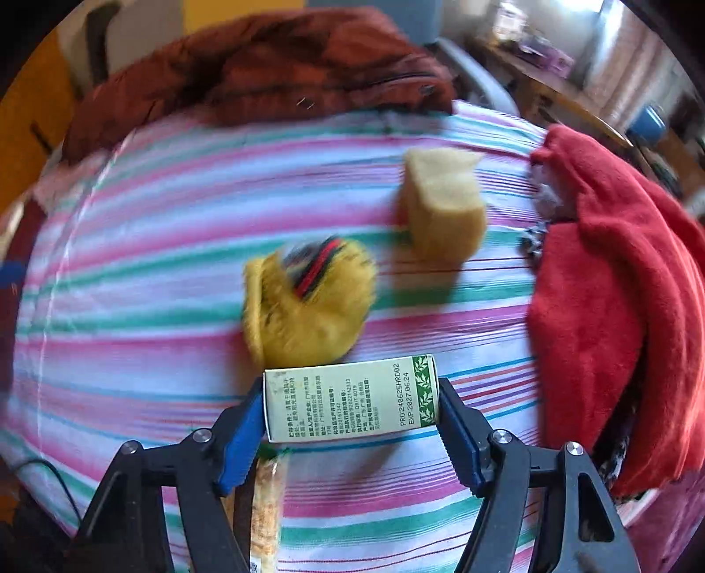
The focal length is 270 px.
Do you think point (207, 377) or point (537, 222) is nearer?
point (207, 377)

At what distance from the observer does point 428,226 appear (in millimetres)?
144

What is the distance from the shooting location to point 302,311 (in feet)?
0.399

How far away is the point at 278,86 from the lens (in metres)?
0.206

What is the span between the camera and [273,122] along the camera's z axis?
22.6 cm

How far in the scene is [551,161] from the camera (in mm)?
179

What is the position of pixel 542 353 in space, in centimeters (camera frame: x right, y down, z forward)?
(12.4, 2.9, 14.4)

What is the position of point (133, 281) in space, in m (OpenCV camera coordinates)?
(-0.168, -0.021, 0.159)

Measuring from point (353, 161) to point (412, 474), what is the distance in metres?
0.234

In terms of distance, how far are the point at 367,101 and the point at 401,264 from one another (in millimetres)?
181

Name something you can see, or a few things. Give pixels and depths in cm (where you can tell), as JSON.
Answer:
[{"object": "cracker packet", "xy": [265, 498], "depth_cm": 10.4}, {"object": "yellow knitted sock ball", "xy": [308, 299], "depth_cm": 12.1}, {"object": "tan sponge block", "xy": [443, 212], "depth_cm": 13.4}, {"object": "red cloth", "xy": [616, 287]}]

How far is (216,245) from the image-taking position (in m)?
0.173

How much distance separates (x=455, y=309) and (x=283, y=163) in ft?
0.592

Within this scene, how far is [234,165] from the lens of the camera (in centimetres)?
20.3

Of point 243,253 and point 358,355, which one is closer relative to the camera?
point 358,355

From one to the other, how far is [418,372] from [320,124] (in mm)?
252

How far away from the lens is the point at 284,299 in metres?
0.120

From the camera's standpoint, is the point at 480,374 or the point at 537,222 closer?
the point at 480,374
